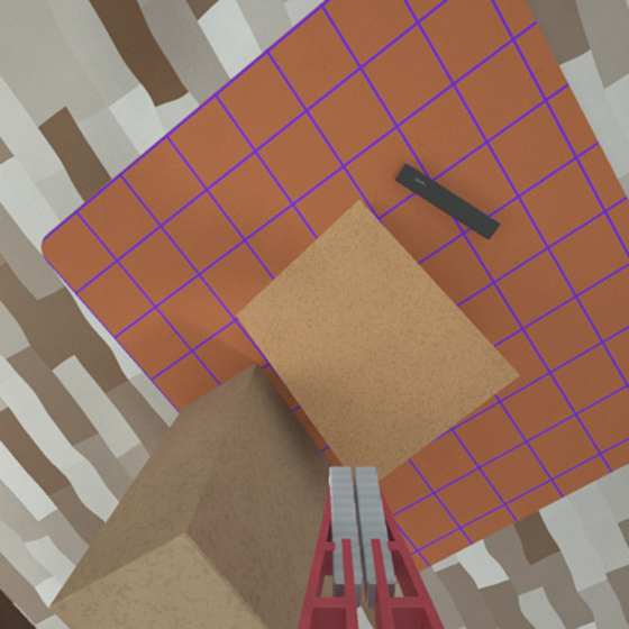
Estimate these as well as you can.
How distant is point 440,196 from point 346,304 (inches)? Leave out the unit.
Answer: 3.2
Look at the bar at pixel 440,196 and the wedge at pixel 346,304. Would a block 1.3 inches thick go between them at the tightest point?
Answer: No.
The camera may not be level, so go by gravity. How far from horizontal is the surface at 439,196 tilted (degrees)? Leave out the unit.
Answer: 0
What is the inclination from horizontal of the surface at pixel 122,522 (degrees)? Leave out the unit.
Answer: 90
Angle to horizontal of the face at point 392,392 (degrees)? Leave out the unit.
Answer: 28
